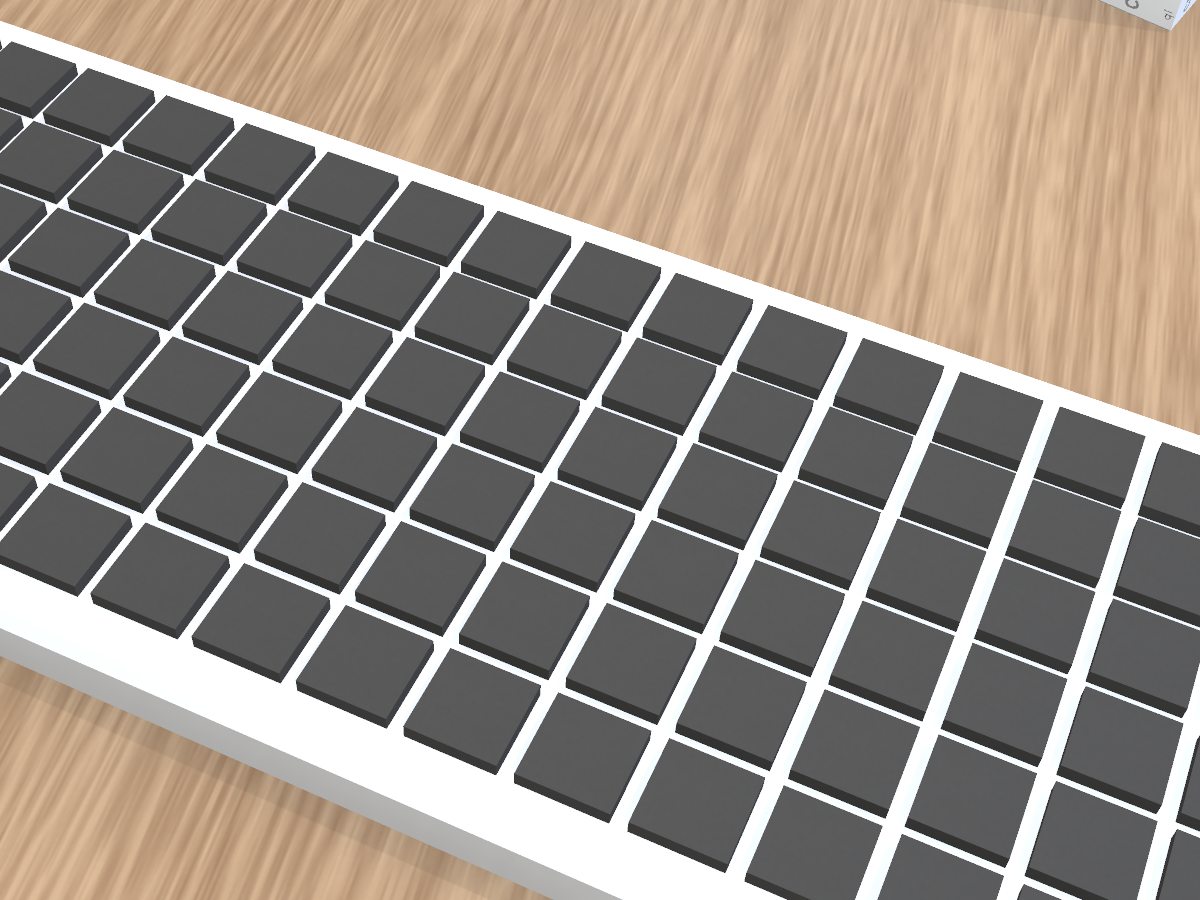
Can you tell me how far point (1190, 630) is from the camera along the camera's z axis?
0.293 metres

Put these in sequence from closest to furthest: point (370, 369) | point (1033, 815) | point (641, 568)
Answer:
1. point (1033, 815)
2. point (641, 568)
3. point (370, 369)

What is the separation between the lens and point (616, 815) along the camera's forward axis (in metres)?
0.270

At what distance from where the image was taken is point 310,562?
293 millimetres

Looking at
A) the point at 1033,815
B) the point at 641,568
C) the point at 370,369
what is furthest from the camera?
the point at 370,369

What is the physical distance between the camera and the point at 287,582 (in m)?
0.290

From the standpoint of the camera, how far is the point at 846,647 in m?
0.288

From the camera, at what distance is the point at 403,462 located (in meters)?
0.307

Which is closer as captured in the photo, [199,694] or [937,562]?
[199,694]

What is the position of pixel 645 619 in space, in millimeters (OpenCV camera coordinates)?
(7, 28, 289)

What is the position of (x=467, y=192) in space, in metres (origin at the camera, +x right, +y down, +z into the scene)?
(-0.027, -0.052, 0.356)

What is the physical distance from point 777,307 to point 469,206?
0.064m

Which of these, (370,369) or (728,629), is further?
(370,369)

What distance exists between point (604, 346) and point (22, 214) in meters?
0.116

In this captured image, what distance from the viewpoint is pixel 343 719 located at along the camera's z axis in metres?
0.278

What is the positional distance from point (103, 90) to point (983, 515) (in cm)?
19.8

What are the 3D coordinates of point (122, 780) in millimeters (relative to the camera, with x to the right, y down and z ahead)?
(-77, 53, 285)

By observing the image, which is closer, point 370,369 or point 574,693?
point 574,693

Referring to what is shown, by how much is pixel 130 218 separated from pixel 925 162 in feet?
0.559

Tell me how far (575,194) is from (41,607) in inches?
5.81

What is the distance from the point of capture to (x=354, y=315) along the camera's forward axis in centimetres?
33.3

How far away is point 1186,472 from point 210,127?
20.1cm

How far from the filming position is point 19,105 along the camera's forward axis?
14.25 inches
